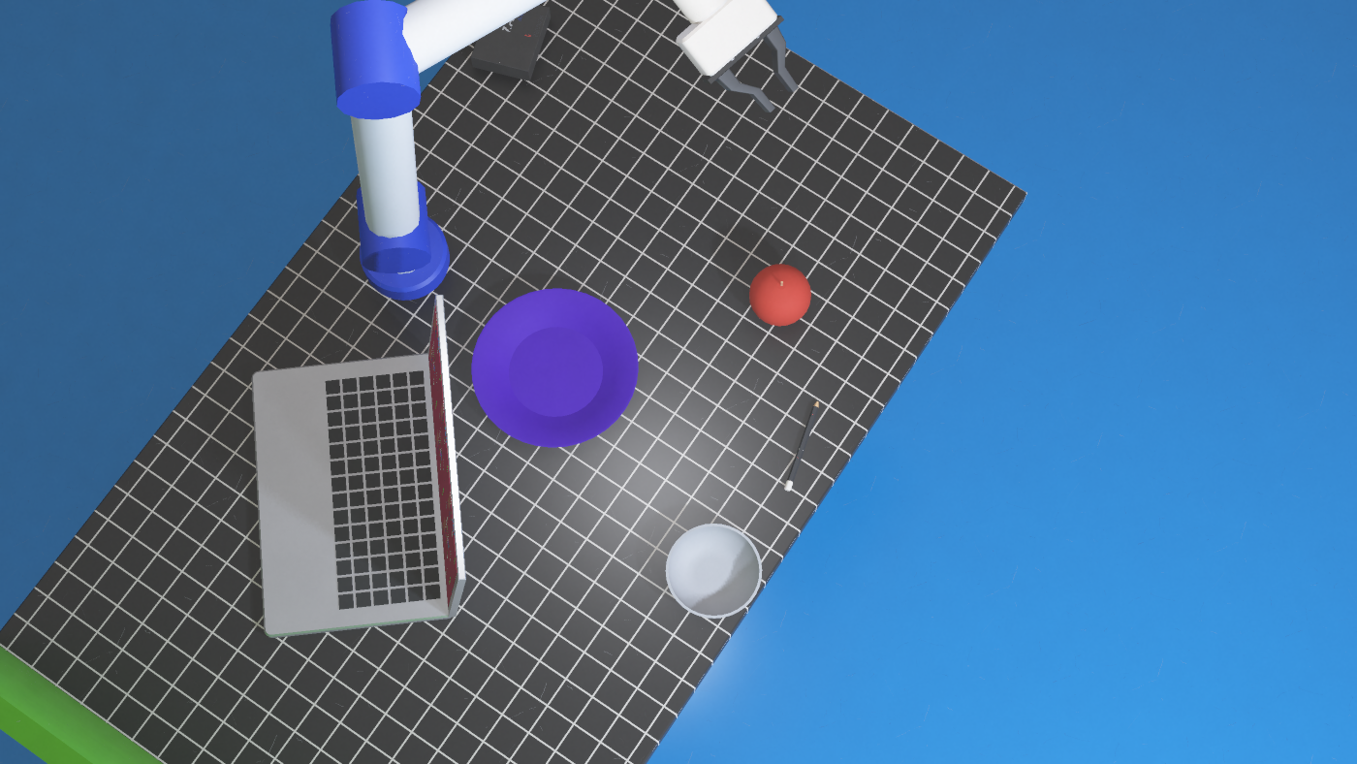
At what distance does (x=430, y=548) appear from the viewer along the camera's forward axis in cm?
215.8

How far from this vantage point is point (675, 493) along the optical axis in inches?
86.14

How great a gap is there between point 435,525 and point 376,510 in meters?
0.068

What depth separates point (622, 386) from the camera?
220.9 cm

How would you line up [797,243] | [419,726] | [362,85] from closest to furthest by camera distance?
[362,85]
[419,726]
[797,243]

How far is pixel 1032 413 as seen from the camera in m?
2.913

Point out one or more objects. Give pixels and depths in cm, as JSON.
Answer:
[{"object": "pencil", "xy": [802, 447], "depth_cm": 219.6}, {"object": "box", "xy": [514, 45], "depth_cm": 232.4}]

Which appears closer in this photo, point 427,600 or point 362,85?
point 362,85

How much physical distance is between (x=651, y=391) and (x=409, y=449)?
0.280m

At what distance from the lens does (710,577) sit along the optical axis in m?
2.156

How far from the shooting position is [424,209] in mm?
2163

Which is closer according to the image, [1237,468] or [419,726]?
[419,726]

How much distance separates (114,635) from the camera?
2.142 meters

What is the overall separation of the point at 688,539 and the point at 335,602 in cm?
39.2

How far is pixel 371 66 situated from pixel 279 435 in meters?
0.588

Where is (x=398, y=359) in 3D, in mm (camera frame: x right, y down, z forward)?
(-318, -26, 2223)

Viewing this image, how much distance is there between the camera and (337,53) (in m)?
1.773

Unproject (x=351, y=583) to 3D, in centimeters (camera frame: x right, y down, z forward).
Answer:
(-35.9, 22.0, 214.6)
